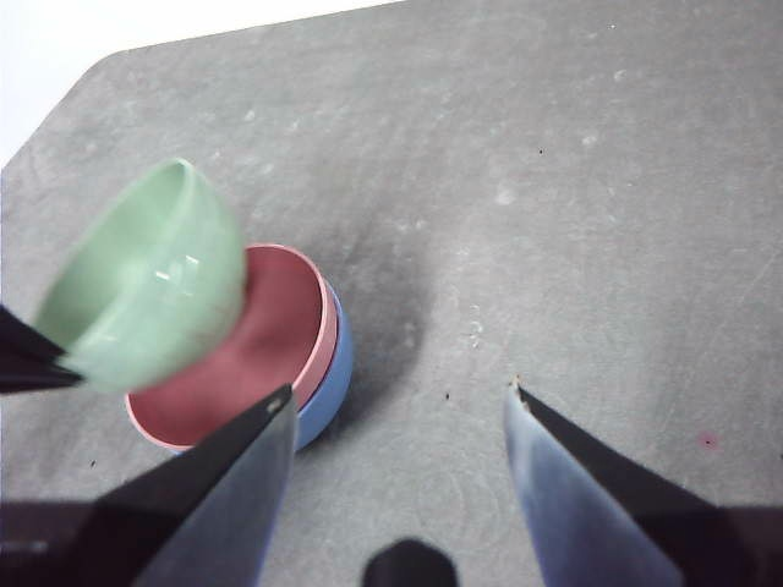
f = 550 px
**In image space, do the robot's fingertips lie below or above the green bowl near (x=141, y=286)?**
below

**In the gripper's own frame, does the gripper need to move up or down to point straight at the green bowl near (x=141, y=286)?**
down

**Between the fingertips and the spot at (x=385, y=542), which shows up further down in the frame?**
the spot at (x=385, y=542)

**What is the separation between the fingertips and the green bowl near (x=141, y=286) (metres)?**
0.190 metres

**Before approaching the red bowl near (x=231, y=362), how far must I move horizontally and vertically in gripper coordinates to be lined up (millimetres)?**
left by 129 millimetres / down by 131 millimetres

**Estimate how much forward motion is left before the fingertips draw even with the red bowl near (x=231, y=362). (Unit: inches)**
10.2 inches

